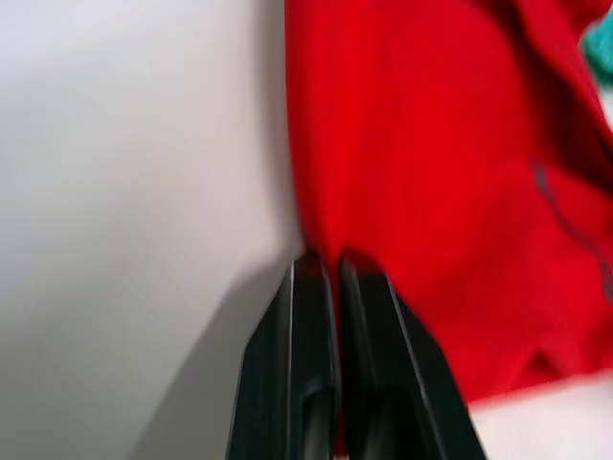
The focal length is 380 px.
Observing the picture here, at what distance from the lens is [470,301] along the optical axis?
0.106 m

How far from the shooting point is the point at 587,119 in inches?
6.37

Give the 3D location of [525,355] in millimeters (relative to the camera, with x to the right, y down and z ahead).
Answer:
(59, 35, 100)

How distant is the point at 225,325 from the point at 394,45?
0.343ft

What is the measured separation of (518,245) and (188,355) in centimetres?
10.6

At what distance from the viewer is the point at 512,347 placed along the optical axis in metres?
0.100

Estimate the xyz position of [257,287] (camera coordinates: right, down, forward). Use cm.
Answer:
(-1.2, 1.5, 9.1)

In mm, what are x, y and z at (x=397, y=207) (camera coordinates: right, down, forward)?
(25, -6, 106)

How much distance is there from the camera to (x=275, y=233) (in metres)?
0.097

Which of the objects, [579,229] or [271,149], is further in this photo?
[579,229]

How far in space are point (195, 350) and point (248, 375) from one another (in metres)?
0.025

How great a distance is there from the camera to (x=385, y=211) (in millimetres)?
103

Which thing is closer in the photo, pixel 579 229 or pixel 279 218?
pixel 279 218

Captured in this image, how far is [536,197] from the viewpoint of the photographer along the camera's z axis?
0.140m

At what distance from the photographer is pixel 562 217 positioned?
142mm

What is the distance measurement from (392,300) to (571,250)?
0.101 m

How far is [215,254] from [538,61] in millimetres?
169

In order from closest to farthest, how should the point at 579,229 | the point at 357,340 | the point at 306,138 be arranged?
the point at 357,340 < the point at 306,138 < the point at 579,229

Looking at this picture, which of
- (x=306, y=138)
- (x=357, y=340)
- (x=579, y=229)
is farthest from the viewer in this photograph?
(x=579, y=229)

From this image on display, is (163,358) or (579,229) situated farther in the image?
(579,229)

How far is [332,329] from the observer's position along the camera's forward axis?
0.065 metres

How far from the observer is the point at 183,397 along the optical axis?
3.04 inches
